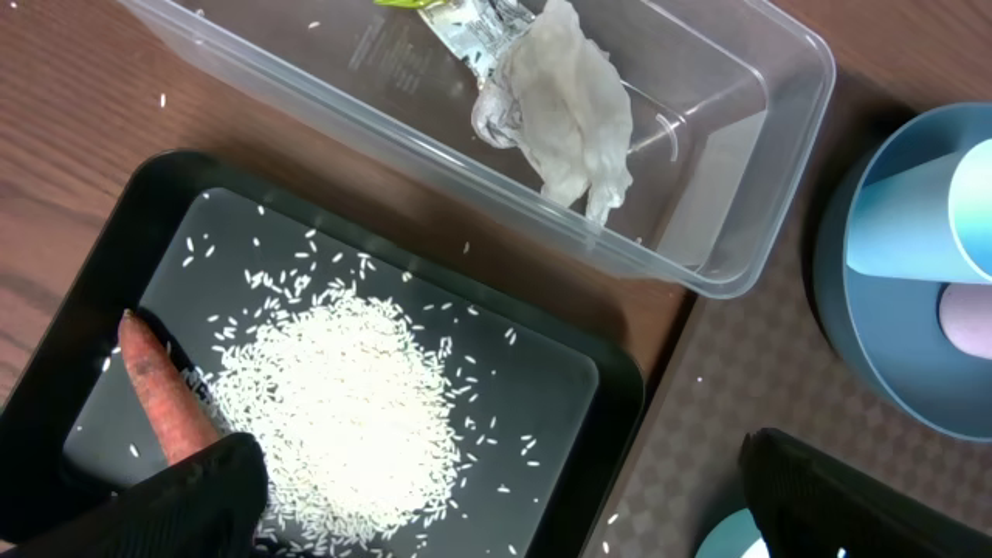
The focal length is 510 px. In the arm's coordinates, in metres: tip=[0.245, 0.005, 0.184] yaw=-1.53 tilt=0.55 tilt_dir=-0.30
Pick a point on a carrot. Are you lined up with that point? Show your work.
Carrot: pixel (160, 386)
Going straight down, the gripper lands at: (429, 357)
Error right in the image ≈ -0.131 m
Error up in the image ≈ -0.013 m
Image right, in the arm's axes = (cos(yaw), sin(yaw)) = (cos(-1.53), sin(-1.53)) = (0.041, -0.999)
Image up, in the arm's axes = (-sin(yaw), cos(yaw)) = (0.999, 0.041)
Move = error right · image right + error up · image up = -0.131 · (0.041, -0.999) + (-0.013) · (0.999, 0.041) = (-0.018, 0.130) m
Target = tip + move = (0.245, 0.005) + (-0.018, 0.130) = (0.227, 0.135) m
Distance to move = √((-0.018)² + 0.130²) = 0.131 m
Lined up (within 0.02 m)? 0.131 ≥ 0.02, so no
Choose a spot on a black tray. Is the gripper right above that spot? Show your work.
Black tray: pixel (93, 295)
Going straight down, the gripper lands at: (429, 357)
Error right in the image ≈ -0.158 m
Error up in the image ≈ 0.031 m
Image right, in the arm's axes = (cos(yaw), sin(yaw)) = (cos(-1.53), sin(-1.53)) = (0.041, -0.999)
Image up, in the arm's axes = (-sin(yaw), cos(yaw)) = (0.999, 0.041)
Move = error right · image right + error up · image up = -0.158 · (0.041, -0.999) + 0.031 · (0.999, 0.041) = (0.024, 0.159) m
Target = tip + move = (0.245, 0.005) + (0.024, 0.159) = (0.269, 0.164) m
Distance to move = √(0.024² + 0.159²) = 0.161 m
Lined up (within 0.02 m)? 0.161 ≥ 0.02, so no
